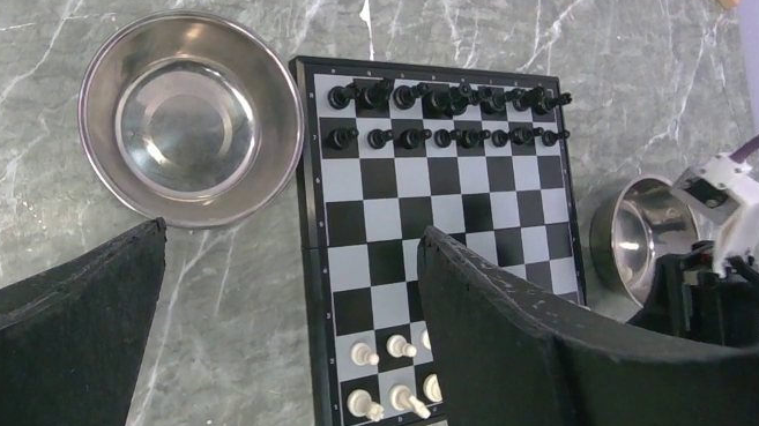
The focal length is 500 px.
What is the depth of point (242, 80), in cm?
35.4
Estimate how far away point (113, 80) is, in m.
0.308
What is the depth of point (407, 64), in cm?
40.8
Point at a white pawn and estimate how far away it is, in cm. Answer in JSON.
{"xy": [364, 357], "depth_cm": 35.6}
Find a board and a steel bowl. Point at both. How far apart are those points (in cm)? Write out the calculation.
Board: pixel (490, 192), depth ≈ 43.0 cm
Steel bowl: pixel (191, 102), depth ≈ 34.5 cm
Difference in the image plane ≈ 24.7 cm
Depth difference = 43.0 - 34.5 = 8.5 cm
Distance = sqrt(difference in the image plane^2 + depth difference^2) = sqrt(24.7^2 + 8.5^2) = 26.1 cm
